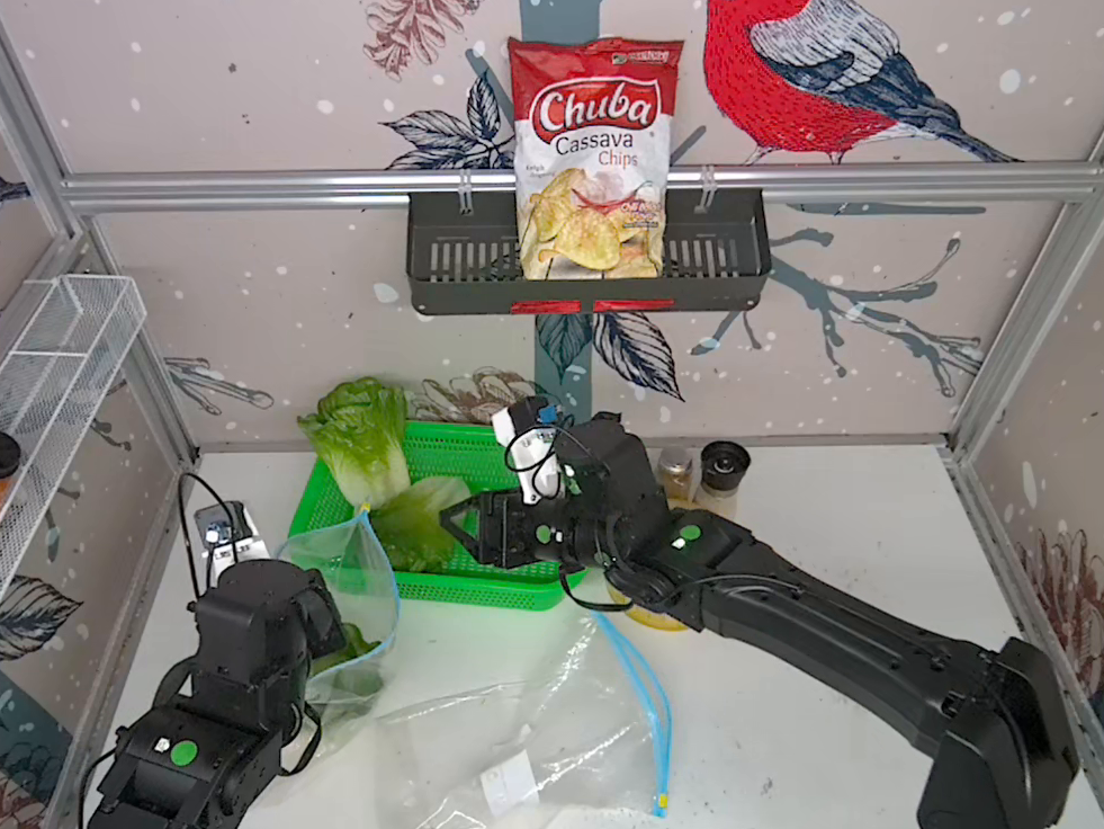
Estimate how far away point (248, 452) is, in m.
1.263
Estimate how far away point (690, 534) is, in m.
0.621
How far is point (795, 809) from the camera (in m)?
0.882
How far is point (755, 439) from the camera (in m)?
1.280
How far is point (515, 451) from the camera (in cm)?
72.2
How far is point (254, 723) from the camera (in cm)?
52.6
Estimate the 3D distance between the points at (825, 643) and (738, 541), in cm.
10.6
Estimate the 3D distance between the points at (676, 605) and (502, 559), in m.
0.165
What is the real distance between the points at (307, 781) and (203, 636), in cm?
44.3
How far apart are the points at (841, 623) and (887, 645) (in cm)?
3.1
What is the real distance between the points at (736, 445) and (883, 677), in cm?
58.7
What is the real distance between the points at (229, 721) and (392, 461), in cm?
58.5
